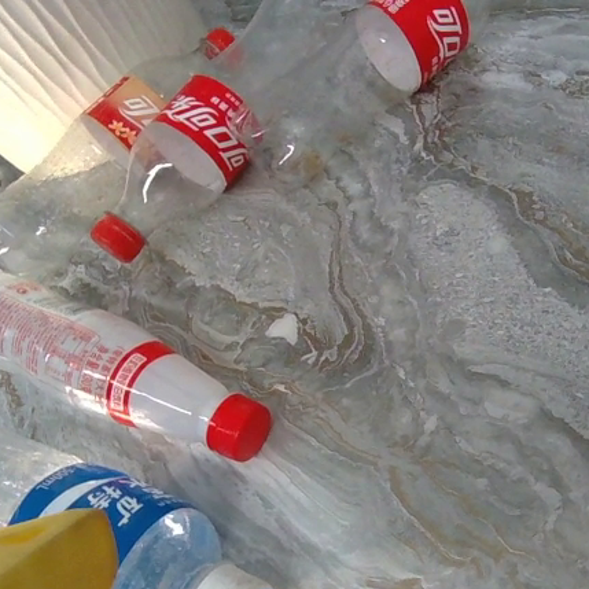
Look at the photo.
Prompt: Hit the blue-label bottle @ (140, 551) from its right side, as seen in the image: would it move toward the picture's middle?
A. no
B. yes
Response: A

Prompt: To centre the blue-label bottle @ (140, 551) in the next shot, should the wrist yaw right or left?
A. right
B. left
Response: B

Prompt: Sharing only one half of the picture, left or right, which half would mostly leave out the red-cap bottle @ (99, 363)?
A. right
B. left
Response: A

